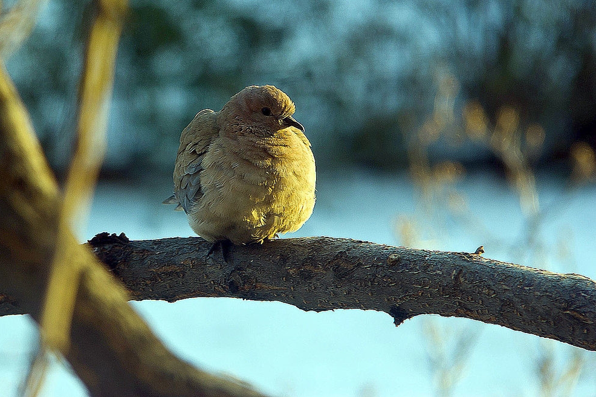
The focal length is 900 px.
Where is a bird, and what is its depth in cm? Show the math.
Position in the image: (245, 169)
Edge pixels: (210, 251), (272, 86)
Apparent size = sqrt((272 - 210)**2 + (251 - 86)**2) = 176 px
Real size ~ 14.5 cm
Depth = focal length * real size / apparent size = 900 * 14.5 / 176 = 74.1 cm
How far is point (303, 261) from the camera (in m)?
0.665
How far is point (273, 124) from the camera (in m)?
0.769
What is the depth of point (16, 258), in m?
0.502
